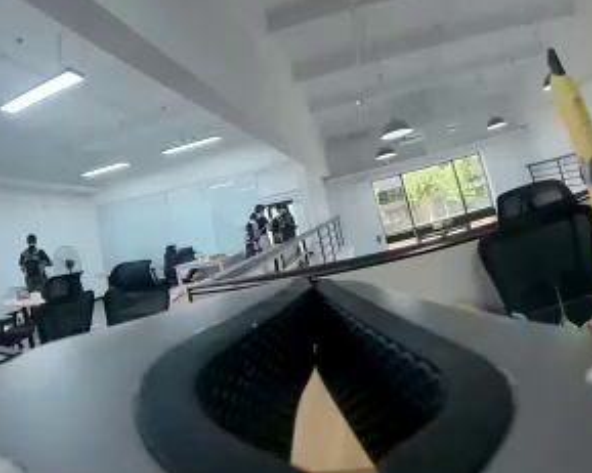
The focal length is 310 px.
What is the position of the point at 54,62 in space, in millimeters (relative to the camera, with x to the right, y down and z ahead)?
(-3272, -2016, 3071)

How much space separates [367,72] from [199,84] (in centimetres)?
458.4

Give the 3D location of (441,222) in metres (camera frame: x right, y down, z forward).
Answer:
(3.251, -0.199, 6.628)

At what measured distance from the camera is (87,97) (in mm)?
4205

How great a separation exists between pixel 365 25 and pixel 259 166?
355.5 centimetres

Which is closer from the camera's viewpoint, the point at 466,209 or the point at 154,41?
the point at 154,41

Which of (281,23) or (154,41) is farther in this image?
(281,23)

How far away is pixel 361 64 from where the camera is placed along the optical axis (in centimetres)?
466.7

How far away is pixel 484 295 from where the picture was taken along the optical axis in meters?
1.275

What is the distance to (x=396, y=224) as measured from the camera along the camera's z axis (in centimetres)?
679.6

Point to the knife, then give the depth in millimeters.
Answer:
(578, 121), 151 millimeters

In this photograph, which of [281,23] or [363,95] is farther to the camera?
[363,95]

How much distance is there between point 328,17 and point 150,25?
328.5 cm

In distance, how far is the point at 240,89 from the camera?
234.5cm

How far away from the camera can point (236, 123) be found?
265.3cm

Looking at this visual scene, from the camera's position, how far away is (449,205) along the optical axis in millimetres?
6561

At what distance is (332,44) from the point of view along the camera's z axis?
428.7 centimetres

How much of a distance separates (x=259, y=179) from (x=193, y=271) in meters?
2.314
